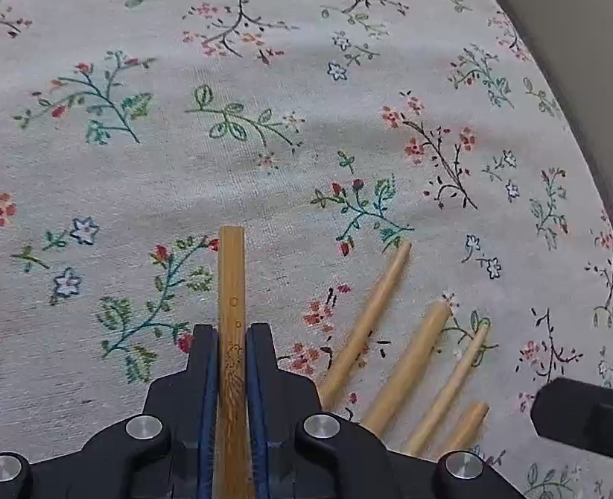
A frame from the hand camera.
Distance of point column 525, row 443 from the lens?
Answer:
about 177 mm
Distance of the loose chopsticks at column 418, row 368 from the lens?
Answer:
about 161 mm
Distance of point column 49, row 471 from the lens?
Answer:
about 69 mm
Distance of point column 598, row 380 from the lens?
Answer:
about 206 mm
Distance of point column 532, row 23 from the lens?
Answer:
about 742 mm
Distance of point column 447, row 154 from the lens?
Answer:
about 205 mm
